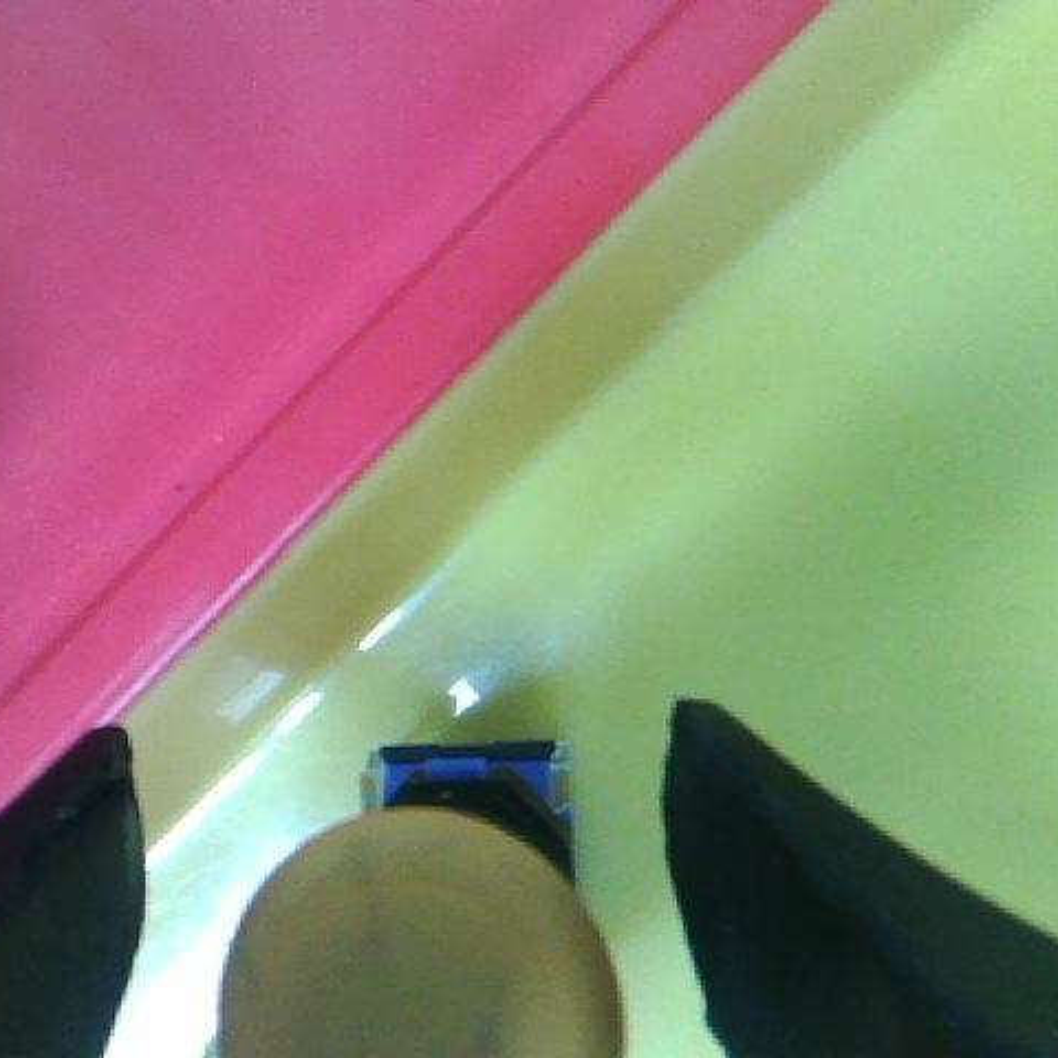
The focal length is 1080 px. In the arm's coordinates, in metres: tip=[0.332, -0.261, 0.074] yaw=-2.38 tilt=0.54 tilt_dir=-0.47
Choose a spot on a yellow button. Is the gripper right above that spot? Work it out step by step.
Yellow button: at (424, 937)
Where the gripper would land: (417, 801)
Offset right in the image ≈ 0.004 m
Offset up in the image ≈ -0.011 m
Image right, in the arm's axes = (cos(yaw), sin(yaw)) = (cos(-2.38), sin(-2.38)) = (-0.724, -0.690)
Image up, in the arm's axes = (-sin(yaw), cos(yaw)) = (0.690, -0.724)
Move = offset right × image right + offset up × image up = 0.004 × (-0.724, -0.690) + (-0.011) × (0.690, -0.724) = (-0.010, 0.005) m
Target = tip + move = (0.332, -0.261) + (-0.010, 0.005) = (0.322, -0.256) m
Length of the move = √((-0.010)² + 0.005²) = 0.011 m
Lined up (within 0.02 m)? 0.011 < 0.02, so yes
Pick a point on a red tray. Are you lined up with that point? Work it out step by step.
Red tray: at (135, 265)
Where the gripper would land: (417, 801)
Offset right in the image ≈ -0.058 m
Offset up in the image ≈ 0.084 m
Image right, in the arm's axes = (cos(yaw), sin(yaw)) = (cos(-2.38), sin(-2.38)) = (-0.724, -0.690)
Image up, in the arm's axes = (-sin(yaw), cos(yaw)) = (0.690, -0.724)
Move = offset right × image right + offset up × image up = -0.058 × (-0.724, -0.690) + 0.084 × (0.690, -0.724) = (0.100, -0.021) m
Target = tip + move = (0.332, -0.261) + (0.100, -0.021) = (0.432, -0.282) m
Length of the move = √(0.100² + (-0.021)²) = 0.102 m
Lined up (within 0.02 m)? 0.102 ≥ 0.02, so no
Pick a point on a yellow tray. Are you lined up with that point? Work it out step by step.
Yellow tray: at (838, 441)
Where the gripper would land: (417, 801)
Offset right in the image ≈ 0.056 m
Offset up in the image ≈ 0.047 m
Image right, in the arm's axes = (cos(yaw), sin(yaw)) = (cos(-2.38), sin(-2.38)) = (-0.724, -0.690)
Image up, in the arm's axes = (-sin(yaw), cos(yaw)) = (0.690, -0.724)
Move = offset right × image right + offset up × image up = 0.056 × (-0.724, -0.690) + 0.047 × (0.690, -0.724) = (-0.008, -0.073) m
Target = tip + move = (0.332, -0.261) + (-0.008, -0.073) = (0.324, -0.334) m
Length of the move = √((-0.008)² + (-0.073)²) = 0.073 m
Lined up (within 0.02 m)? 0.073 ≥ 0.02, so no
